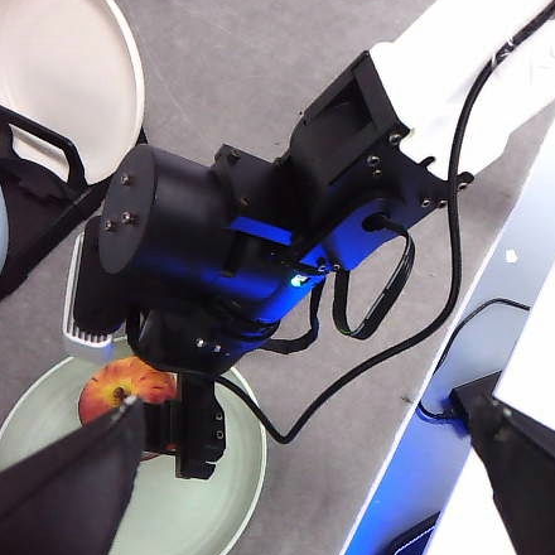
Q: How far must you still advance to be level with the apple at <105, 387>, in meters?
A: 0.223m.
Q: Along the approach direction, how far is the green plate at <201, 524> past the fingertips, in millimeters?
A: 211mm.
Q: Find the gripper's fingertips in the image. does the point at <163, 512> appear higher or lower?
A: Lower.
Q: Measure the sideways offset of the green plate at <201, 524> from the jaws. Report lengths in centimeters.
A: 7.8cm left.
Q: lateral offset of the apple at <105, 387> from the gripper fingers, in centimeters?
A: 13.7cm left.
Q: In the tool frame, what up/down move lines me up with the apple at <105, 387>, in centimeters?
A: 11.8cm down.
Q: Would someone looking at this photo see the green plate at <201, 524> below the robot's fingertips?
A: Yes.
